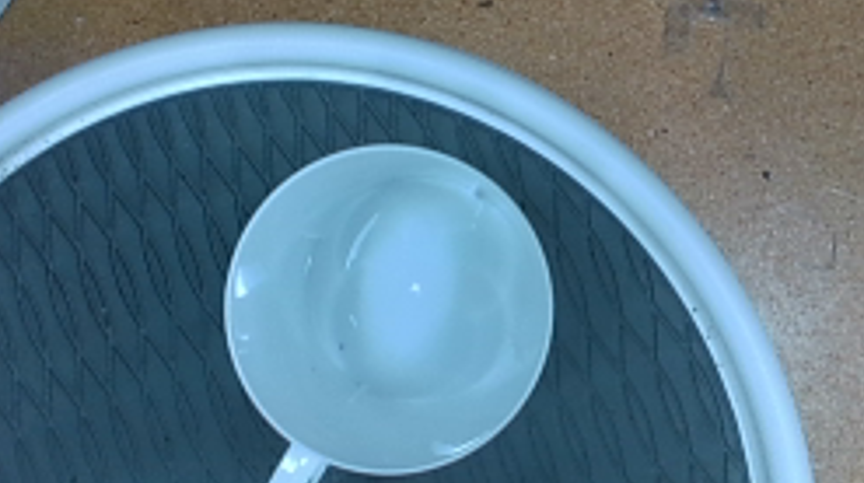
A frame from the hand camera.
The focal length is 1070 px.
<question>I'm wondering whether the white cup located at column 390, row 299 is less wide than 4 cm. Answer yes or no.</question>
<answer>No</answer>
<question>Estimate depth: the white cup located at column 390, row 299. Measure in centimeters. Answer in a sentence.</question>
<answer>I'd estimate 30.4 cm.</answer>
